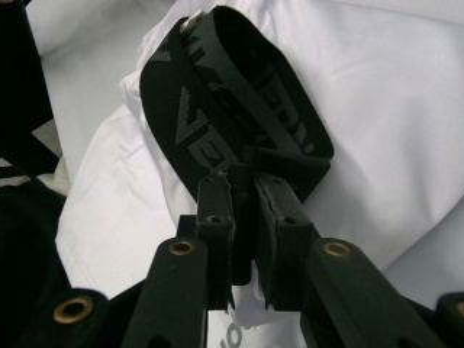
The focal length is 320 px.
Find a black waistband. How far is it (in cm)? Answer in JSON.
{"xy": [231, 112], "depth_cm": 13.7}
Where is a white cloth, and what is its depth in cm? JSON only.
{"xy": [403, 67], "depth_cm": 13.9}
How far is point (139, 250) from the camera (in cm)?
18.0
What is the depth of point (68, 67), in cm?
33.2
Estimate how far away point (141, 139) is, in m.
0.213
